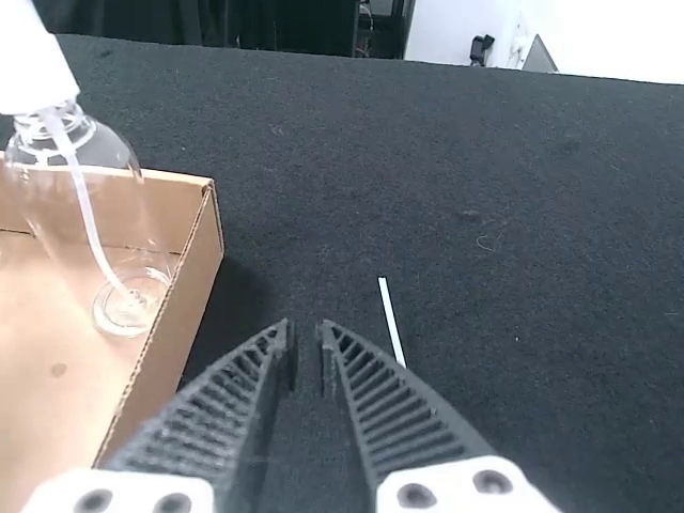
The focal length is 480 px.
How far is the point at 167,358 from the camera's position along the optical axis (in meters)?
0.19

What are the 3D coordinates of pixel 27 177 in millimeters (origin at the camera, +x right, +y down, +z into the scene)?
(-101, -24, 160)

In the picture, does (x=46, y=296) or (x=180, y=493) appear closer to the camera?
(x=180, y=493)

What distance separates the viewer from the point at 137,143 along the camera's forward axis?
34.3 centimetres

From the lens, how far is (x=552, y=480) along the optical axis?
20.3cm

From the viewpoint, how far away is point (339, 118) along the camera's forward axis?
1.219ft

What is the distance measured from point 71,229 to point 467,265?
0.20m

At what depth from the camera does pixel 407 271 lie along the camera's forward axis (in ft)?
0.92

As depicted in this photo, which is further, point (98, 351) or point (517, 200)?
point (517, 200)

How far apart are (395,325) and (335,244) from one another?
65mm

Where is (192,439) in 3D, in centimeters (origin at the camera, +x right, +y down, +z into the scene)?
(-2.5, 3.3, 8.6)

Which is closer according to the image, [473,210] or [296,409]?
[296,409]

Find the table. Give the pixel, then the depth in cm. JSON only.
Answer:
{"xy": [513, 213], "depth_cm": 31.3}

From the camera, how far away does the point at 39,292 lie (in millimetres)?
243

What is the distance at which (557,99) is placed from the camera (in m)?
0.40

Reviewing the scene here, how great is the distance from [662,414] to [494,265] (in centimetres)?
10.8

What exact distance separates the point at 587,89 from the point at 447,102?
0.403 ft

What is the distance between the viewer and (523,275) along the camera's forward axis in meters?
0.28
